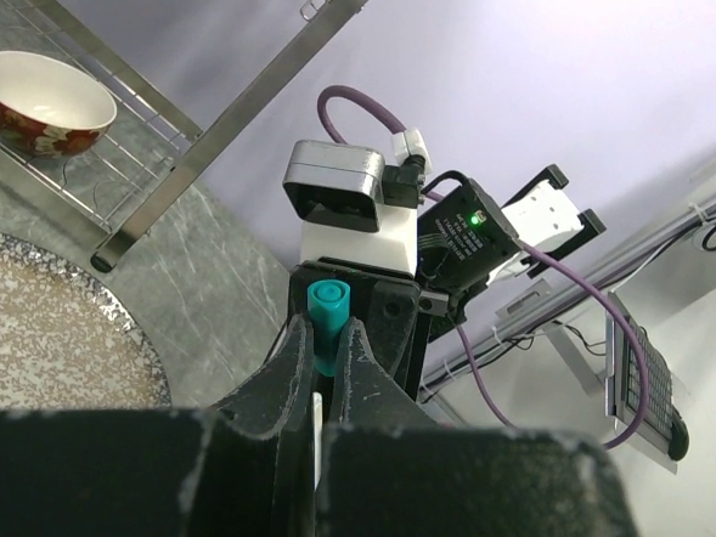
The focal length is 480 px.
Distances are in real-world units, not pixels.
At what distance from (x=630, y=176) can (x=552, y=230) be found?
391 millimetres

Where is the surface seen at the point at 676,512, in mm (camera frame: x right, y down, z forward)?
(730, 558, 1081)

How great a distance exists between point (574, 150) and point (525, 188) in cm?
29.7

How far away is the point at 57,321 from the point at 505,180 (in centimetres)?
64.7

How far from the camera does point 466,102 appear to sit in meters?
0.73

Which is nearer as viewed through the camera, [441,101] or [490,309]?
[441,101]

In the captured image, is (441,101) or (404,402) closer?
(404,402)

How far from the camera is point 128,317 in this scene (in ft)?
1.45

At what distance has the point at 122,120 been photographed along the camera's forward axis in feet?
2.21

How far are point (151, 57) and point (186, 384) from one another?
53.0cm

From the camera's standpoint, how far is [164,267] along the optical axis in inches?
21.95

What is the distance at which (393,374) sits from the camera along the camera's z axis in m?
0.21

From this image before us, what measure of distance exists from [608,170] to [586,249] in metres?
0.14

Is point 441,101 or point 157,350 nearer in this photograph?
point 157,350

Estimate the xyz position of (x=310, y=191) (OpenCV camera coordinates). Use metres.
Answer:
(-0.021, -0.034, 0.208)

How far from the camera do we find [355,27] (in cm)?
68.9

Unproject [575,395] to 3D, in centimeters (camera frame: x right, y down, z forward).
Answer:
(44.4, 25.9, 96.6)

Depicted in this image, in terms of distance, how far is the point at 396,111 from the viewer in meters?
0.74

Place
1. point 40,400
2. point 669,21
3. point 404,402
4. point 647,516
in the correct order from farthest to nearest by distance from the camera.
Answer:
point 647,516
point 669,21
point 40,400
point 404,402

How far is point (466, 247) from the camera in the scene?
0.944 feet

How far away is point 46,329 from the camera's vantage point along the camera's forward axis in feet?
1.26

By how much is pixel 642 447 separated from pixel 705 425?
1.389 ft

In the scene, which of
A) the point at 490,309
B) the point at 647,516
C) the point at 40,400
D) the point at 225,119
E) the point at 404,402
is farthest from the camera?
the point at 647,516
